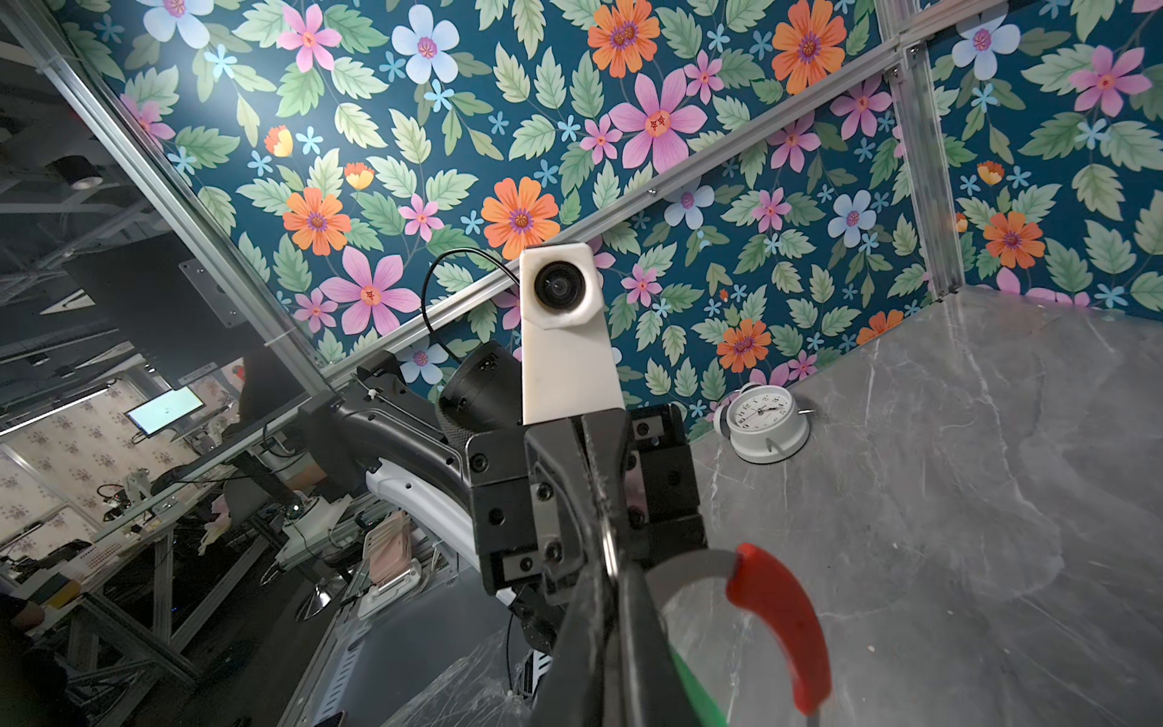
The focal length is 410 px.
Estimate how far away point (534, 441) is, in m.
0.151
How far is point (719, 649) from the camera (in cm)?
42.2
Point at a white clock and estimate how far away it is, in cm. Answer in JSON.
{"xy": [765, 428], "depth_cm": 58.8}
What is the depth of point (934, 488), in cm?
45.0
